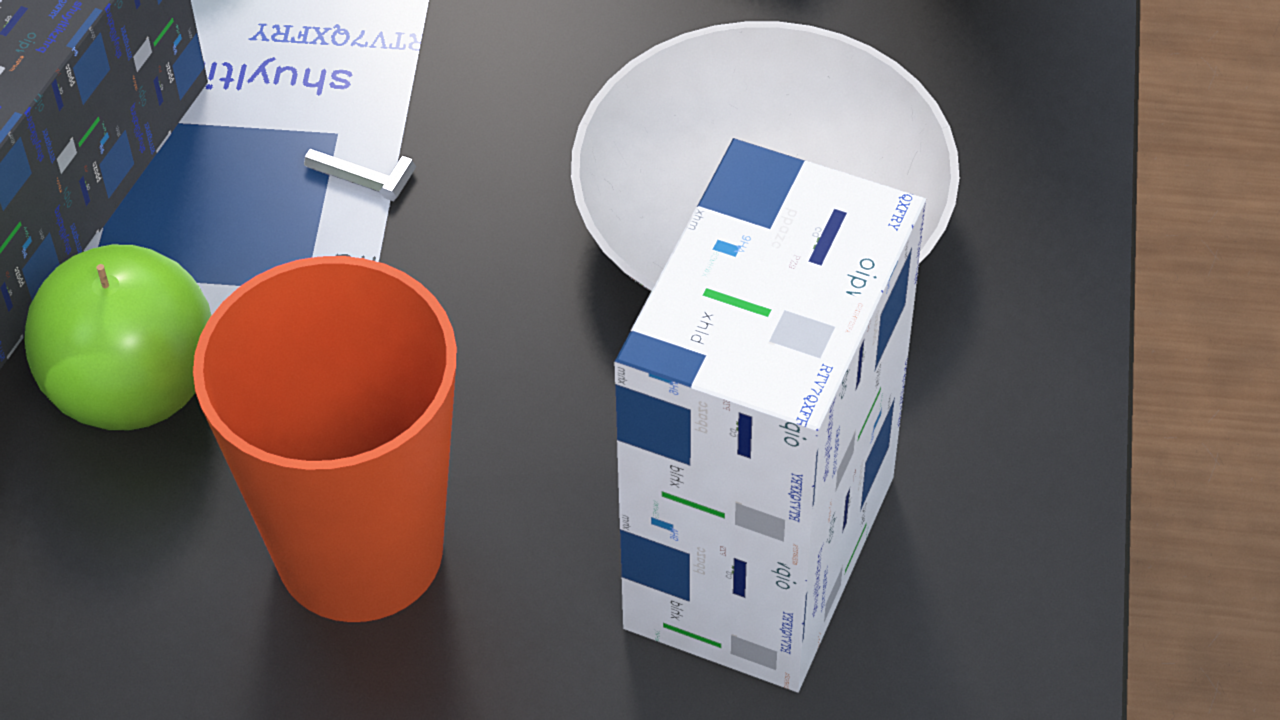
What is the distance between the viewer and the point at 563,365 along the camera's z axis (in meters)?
0.962

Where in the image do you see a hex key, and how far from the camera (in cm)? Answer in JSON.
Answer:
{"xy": [362, 174], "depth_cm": 100.5}

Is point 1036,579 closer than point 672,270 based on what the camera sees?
No

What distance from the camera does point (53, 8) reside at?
3.102 feet

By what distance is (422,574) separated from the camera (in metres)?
0.895

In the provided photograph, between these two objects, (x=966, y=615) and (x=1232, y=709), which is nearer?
(x=966, y=615)

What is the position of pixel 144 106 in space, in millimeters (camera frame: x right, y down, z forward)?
(-184, -94, 997)

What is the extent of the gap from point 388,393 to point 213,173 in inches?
6.59

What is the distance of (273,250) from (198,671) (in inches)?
6.95

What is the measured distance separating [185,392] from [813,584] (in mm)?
234

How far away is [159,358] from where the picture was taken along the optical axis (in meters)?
0.908

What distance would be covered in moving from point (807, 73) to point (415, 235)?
0.527 ft

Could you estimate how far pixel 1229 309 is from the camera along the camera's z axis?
1.905 m

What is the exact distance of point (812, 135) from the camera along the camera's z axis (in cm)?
101.6

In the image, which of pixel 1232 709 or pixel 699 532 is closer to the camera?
pixel 699 532

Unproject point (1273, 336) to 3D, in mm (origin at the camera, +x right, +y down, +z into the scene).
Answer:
(445, -17, 1891)

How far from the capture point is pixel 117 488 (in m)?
0.933

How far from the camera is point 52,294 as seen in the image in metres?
0.913
